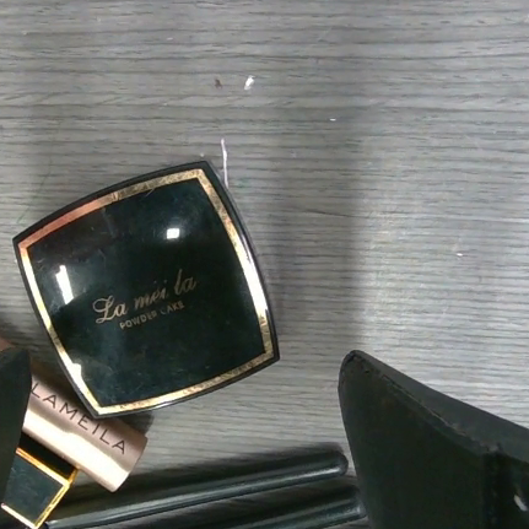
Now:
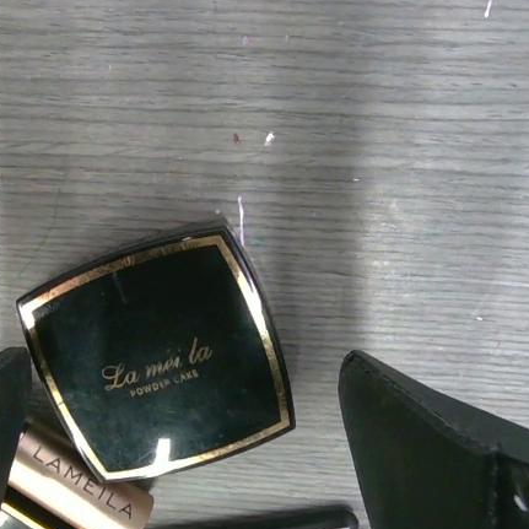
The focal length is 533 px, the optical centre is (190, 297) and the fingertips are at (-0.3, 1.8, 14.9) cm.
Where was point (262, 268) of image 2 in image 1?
[245, 208]
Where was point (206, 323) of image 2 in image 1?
[190, 254]
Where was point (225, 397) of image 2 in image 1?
[210, 328]
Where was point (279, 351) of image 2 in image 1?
[264, 289]
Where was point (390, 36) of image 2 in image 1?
out of view
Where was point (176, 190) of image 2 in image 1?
[162, 136]
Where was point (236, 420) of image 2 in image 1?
[221, 351]
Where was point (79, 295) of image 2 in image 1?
[70, 230]
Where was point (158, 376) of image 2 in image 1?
[146, 307]
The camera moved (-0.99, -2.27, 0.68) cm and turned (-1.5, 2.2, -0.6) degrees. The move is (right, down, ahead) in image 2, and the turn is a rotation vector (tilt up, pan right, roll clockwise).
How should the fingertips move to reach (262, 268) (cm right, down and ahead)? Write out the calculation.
Match in image 1: (245, 208)
Lens distortion: small
Corrected for the turn = (245, 208) rotated by (1.5, -2.2, 0.6) degrees = (226, 194)
Disparity in y = 194 - 268 = -74 px
Pixels from centre = 194 - 297 = -103 px
Depth = (focal length * move down - pixels from centre * move ahead) / disparity = (533 * (-2.27) - (-103) * 0.68) / (-74) = (-1209.91 - (-70.04)) / (-74) = -1139.87 / (-74) = 15.4 cm
Right of the camera = (x - centre x) * depth / focal length = (262 - 190) * 15.4 / 533 = 2.1 cm
Down from the camera = (y - centre y) * depth / focal length = (268 - 297) * 15.4 / 533 = -0.8 cm
From the fingertips = (right, down, depth) - fingertips = (2.1, -0.8, 15.4) - (-0.3, 1.8, 14.9) = (2.4, -2.6, 0.5) cm
Between the fingers? no
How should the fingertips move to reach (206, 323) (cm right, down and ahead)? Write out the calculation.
Match in image 1: (190, 254)
Lens distortion: small
Corrected for the turn = (190, 254) rotated by (1.5, -2.2, 0.6) degrees = (170, 240)
Disparity in y = 240 - 323 = -83 px
Pixels from centre = 240 - 297 = -57 px
Depth = (focal length * move down - pixels from centre * move ahead) / disparity = (533 * (-2.27) - (-57) * 0.68) / (-83) = (-1209.91 - (-38.76)) / (-83) = -1171.15 / (-83) = 14.1 cm
Right of the camera = (x - centre x) * depth / focal length = (206 - 190) * 14.1 / 533 = 0.4 cm
Down from the camera = (y - centre y) * depth / focal length = (323 - 297) * 14.1 / 533 = 0.7 cm
From the fingertips = (right, down, depth) - fingertips = (0.4, 0.7, 14.1) - (-0.3, 1.8, 14.9) = (0.7, -1.1, -0.8) cm
Between the fingers? maybe
